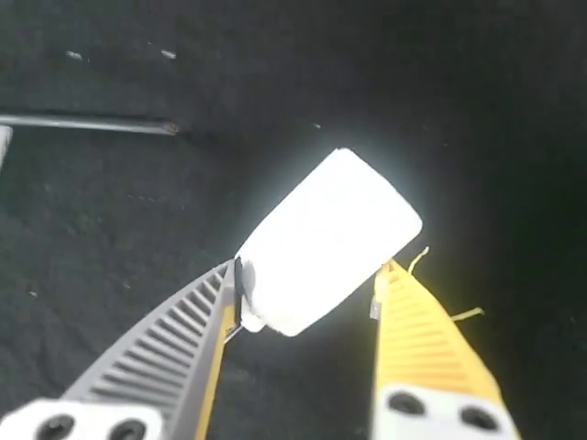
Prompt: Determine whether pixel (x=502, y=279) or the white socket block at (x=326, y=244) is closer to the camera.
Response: white socket block at (x=326, y=244)

